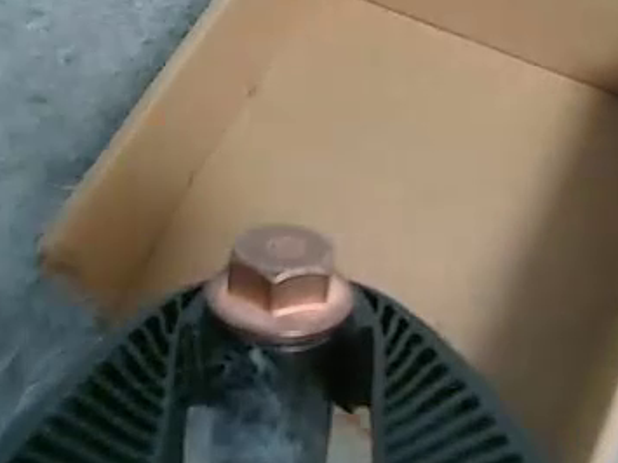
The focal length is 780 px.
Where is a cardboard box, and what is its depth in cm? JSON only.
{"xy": [497, 122], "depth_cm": 27.9}
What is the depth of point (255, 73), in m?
0.29
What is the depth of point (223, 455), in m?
0.12
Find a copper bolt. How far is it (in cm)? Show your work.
Position in the image: (279, 289)
Edges: (254, 335), (320, 235)
Size in pixels = sqrt((320 - 254)^2 + (335 - 235)^2) = 120 px
Actual size: about 1.7 cm
Depth = focal length * actual size / size in pixels = 780 * 1.7 / 120 = 11.1 cm
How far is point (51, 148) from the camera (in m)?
0.29
